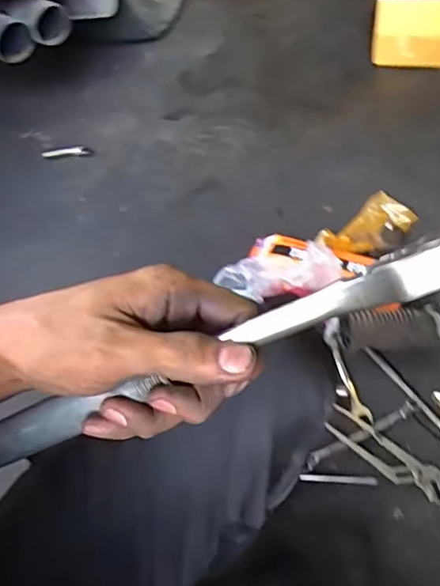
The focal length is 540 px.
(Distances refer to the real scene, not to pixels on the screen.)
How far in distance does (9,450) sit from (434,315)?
803mm

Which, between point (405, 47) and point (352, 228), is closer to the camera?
point (352, 228)

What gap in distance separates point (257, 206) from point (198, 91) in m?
0.528

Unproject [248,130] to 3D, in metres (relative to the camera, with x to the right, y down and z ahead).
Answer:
(0.078, -0.451, 1.477)

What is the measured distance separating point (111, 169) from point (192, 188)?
257mm

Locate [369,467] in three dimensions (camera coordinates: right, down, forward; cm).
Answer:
(23.8, 27.5, 86.0)

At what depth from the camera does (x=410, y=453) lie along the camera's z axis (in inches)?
34.01

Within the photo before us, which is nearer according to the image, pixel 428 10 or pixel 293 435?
pixel 293 435

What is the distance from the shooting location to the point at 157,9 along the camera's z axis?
1743mm

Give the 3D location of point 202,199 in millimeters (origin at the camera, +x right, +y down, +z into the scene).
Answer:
(-43, -243, 1397)

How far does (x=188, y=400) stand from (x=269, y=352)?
0.402ft

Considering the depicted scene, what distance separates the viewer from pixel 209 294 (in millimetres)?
277

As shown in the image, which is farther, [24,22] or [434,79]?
[434,79]

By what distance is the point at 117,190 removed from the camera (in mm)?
1458

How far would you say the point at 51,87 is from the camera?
1.730 m

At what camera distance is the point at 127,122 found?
159.7 cm

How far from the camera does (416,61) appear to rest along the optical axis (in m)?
1.638

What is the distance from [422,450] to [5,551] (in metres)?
0.635

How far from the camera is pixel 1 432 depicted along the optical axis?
0.336 meters

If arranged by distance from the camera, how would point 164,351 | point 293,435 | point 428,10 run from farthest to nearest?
1. point 428,10
2. point 293,435
3. point 164,351

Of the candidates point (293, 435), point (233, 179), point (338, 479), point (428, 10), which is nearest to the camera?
point (293, 435)

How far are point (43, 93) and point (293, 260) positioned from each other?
3.569 feet

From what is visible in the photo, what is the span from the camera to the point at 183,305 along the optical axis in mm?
274
